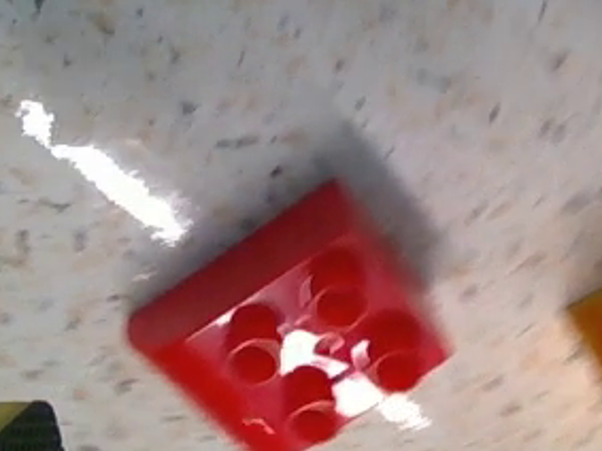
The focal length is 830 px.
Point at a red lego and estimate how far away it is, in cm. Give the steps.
Pixel: (290, 335)
Edge pixels: (196, 401), (399, 265)
Apparent size = √((399 − 196)² + (401 − 265)²) = 244 px
True size ≈ 4.2 cm
Depth = focal length × true size ÷ apparent size = 830 × 4.2 ÷ 244 = 14.3 cm
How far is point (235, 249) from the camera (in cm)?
14.5
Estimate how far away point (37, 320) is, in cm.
14.9
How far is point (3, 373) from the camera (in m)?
0.152
